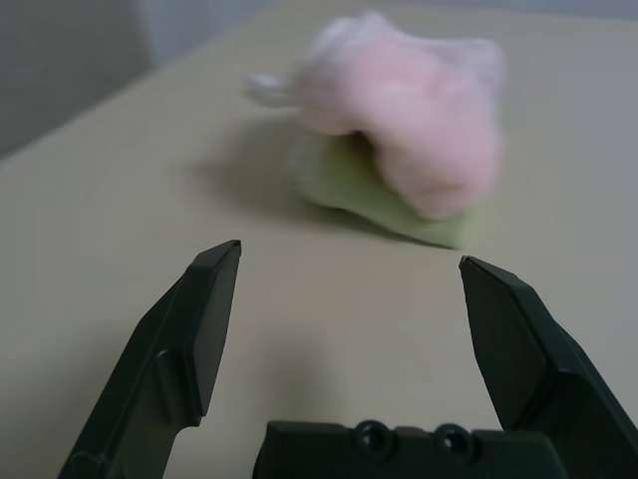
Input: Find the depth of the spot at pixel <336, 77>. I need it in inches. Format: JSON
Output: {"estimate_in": 7.1}
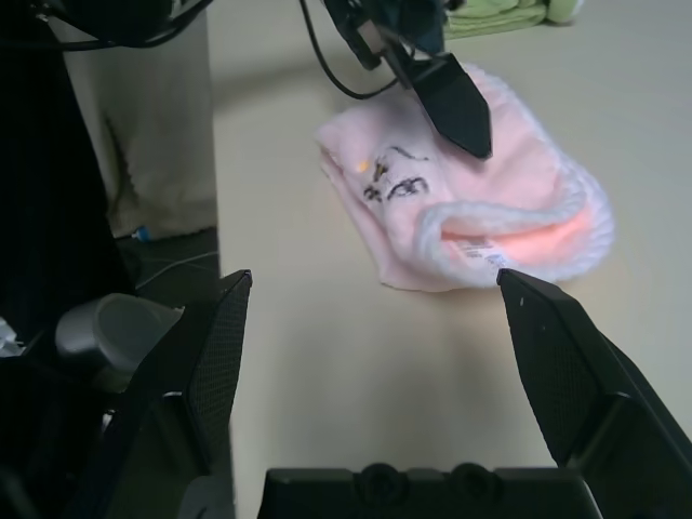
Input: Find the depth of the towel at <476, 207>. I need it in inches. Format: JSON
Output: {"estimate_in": 8.4}
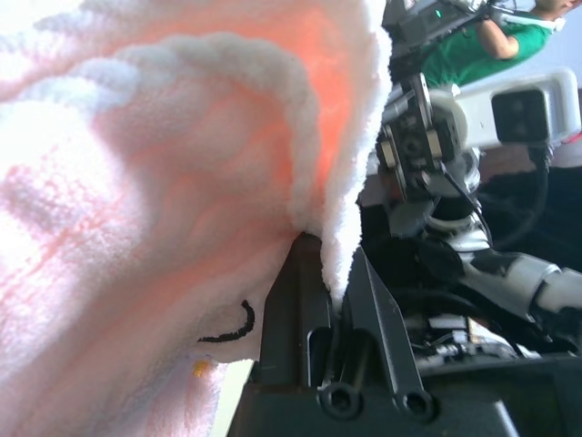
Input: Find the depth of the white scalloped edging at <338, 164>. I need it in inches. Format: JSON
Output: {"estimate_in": 5.6}
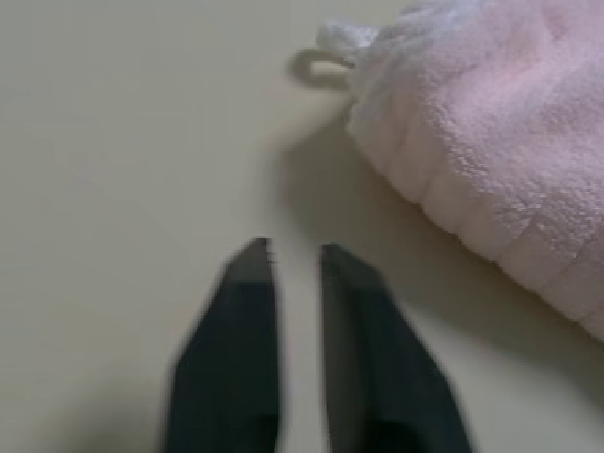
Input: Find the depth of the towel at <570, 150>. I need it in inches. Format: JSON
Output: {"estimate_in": 6.8}
